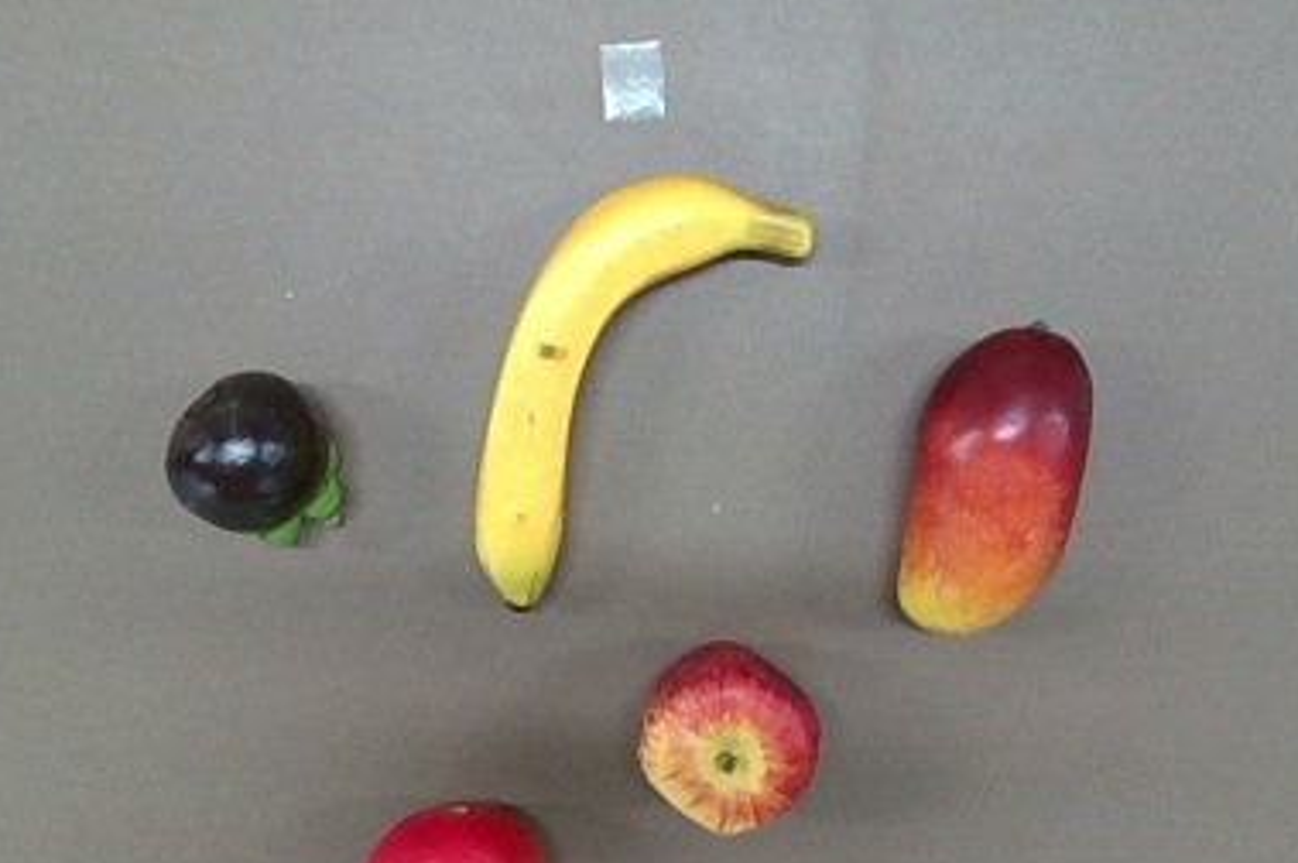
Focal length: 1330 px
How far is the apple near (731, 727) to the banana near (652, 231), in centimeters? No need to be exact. The apple near (731, 727) and the banana near (652, 231) sit about 19 cm from each other.
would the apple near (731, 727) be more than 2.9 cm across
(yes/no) yes
